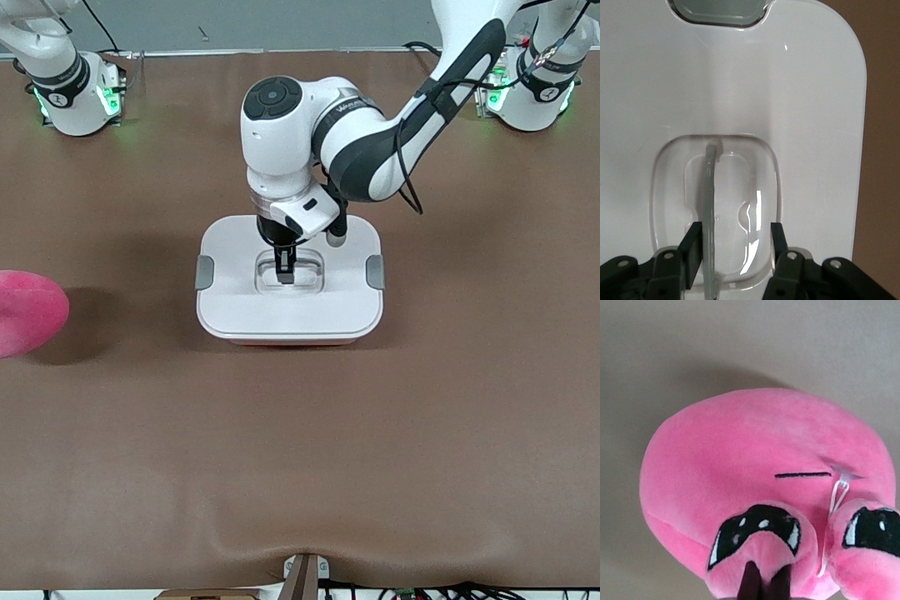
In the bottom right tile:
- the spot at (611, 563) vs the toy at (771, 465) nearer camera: toy at (771, 465)
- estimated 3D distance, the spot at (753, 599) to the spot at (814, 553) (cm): 4.9
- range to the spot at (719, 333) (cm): 38.9
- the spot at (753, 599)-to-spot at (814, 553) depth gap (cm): 4.0
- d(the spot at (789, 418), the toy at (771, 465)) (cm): 5.0
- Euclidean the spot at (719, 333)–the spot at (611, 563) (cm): 31.7
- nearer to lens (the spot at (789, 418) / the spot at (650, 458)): spot at (789, 418)
